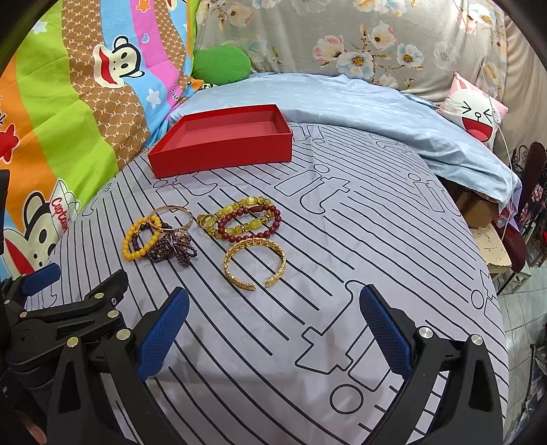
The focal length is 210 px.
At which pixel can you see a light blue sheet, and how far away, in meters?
(375, 110), 0.535 meters

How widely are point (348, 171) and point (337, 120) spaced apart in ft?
0.772

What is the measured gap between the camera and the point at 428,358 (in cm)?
4.8

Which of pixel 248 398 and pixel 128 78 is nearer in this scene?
pixel 248 398

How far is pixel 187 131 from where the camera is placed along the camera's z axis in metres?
0.465

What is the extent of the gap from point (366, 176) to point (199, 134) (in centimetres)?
38.6

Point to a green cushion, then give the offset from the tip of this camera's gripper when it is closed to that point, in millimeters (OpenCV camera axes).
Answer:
[220,65], offset (-283, -899, 707)

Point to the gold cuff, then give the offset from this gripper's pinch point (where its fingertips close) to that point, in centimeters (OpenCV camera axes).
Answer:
(254, 264), offset (-2.0, -0.4, 7.6)

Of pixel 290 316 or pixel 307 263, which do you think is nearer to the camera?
pixel 290 316

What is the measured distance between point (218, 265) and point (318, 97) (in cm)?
64.3

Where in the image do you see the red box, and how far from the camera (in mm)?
[222,156], 315 mm

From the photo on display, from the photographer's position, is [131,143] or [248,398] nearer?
[248,398]

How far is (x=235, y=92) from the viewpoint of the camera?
673 mm

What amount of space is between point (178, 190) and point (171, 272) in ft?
0.473

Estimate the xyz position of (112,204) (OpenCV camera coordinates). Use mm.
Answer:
(-271, -43, 278)

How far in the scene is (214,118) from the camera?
47.6 centimetres

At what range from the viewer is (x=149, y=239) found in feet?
0.755

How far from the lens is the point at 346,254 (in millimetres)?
207

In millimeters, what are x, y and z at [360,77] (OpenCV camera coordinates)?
(506, -901, 931)

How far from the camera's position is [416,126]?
1.561 ft

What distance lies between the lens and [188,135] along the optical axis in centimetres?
45.1

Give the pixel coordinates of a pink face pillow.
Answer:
[475,110]
